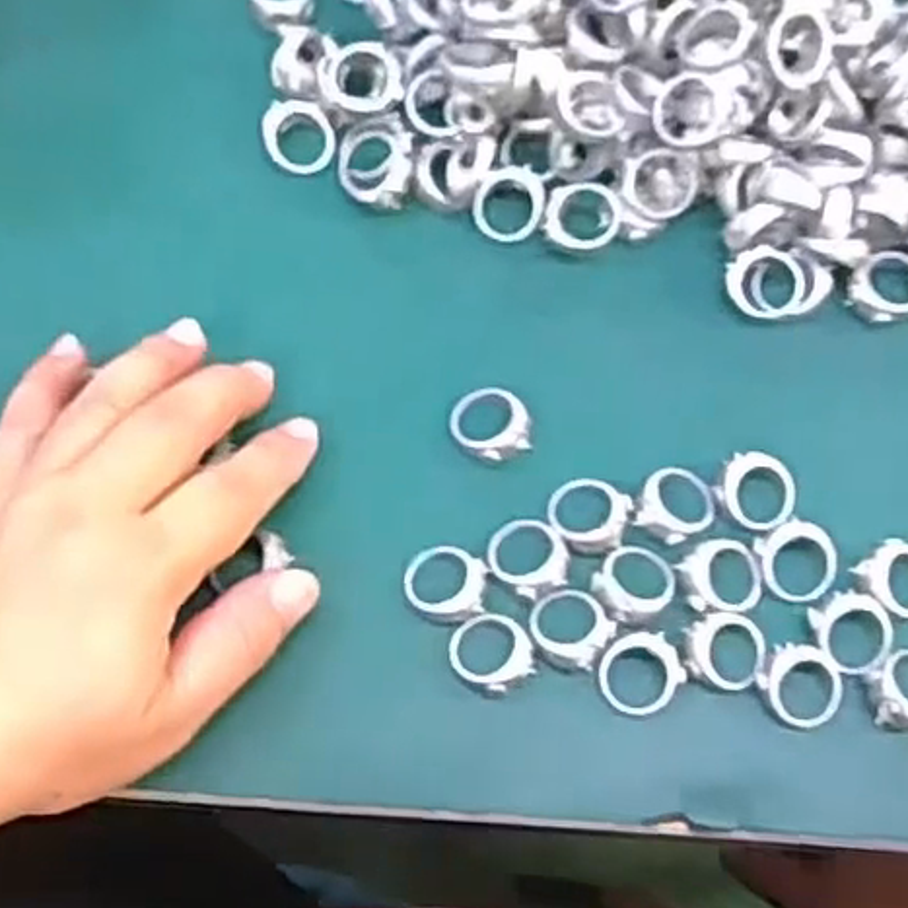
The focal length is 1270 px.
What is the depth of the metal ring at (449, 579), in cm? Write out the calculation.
Opposite edges: (401, 582), (487, 582)
Actual size ≈ 2.4 cm
Apparent size = 487 − 401 = 86 px
Depth = focal length × actual size ÷ apparent size = 1270 × 2.4 ÷ 86 = 35.4 cm
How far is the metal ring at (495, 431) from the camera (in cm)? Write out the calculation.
Opposite edges: (447, 426), (532, 426)
Actual size ≈ 2.5 cm
Apparent size = 532 − 447 = 85 px
Depth = focal length × actual size ÷ apparent size = 1270 × 2.5 ÷ 85 = 37.4 cm
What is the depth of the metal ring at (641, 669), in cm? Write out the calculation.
Opposite edges: (596, 676), (687, 676)
Actual size ≈ 2.5 cm
Apparent size = 687 − 596 = 91 px
Depth = focal length × actual size ÷ apparent size = 1270 × 2.5 ÷ 91 = 34.9 cm
